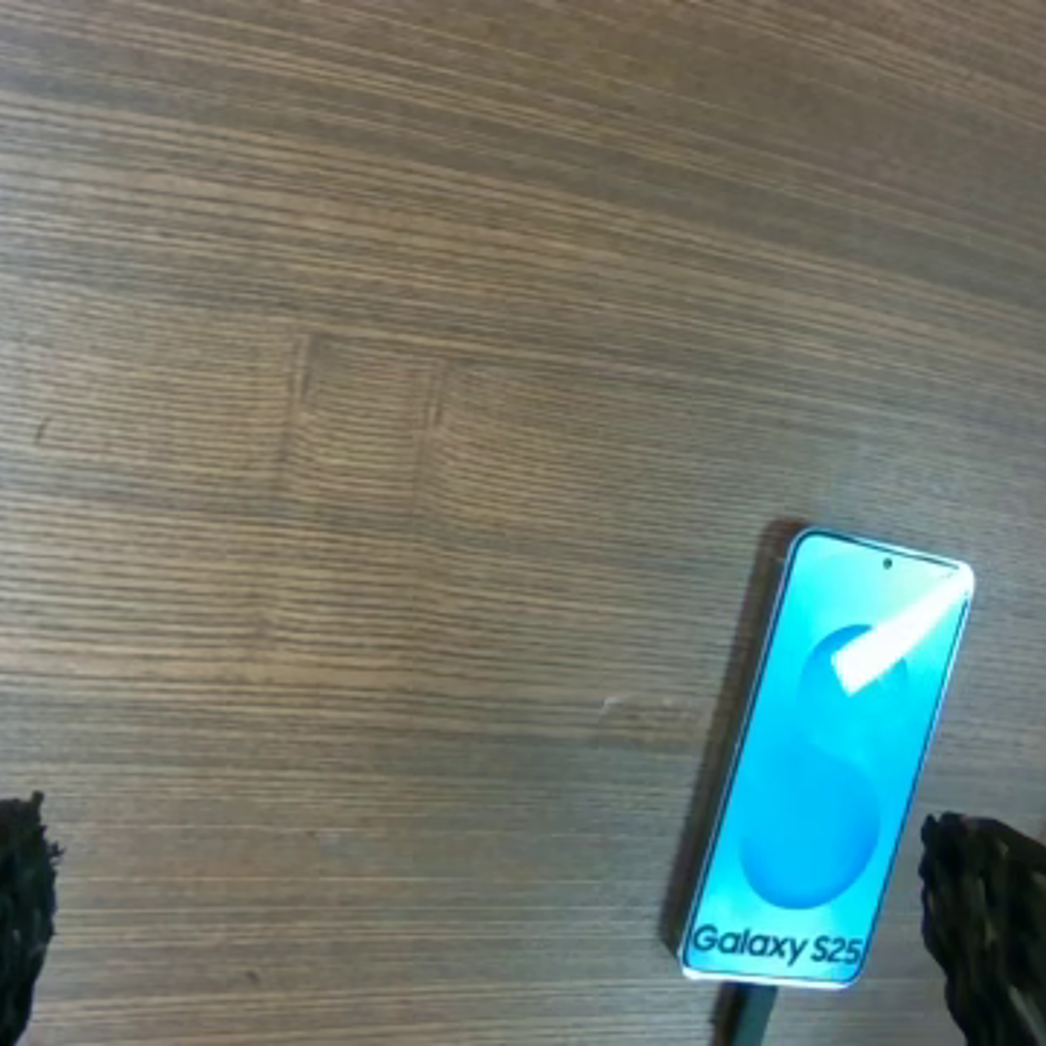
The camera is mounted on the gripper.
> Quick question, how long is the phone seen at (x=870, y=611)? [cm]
15 cm.
